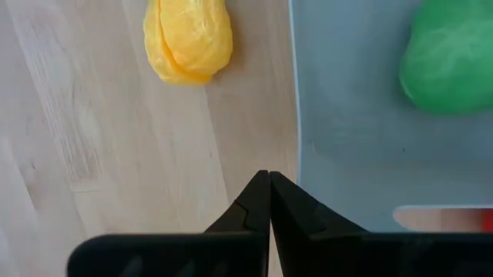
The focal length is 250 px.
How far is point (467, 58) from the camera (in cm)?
9.7
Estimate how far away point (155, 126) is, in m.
0.184
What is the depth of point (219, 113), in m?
0.172
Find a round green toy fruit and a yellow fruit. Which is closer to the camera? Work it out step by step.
Round green toy fruit: at (447, 61), depth ≈ 10.0 cm
Yellow fruit: at (187, 25), depth ≈ 12.1 cm
Compare the depths: 10.0 < 12.1
Closer: round green toy fruit
